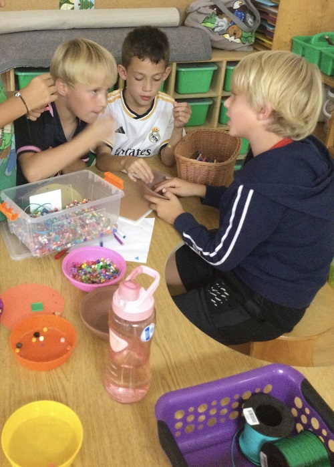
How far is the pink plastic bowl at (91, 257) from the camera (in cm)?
114.6
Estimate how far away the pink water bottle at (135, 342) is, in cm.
75.8
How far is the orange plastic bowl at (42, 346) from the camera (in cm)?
91.0
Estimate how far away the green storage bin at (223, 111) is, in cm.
318.9
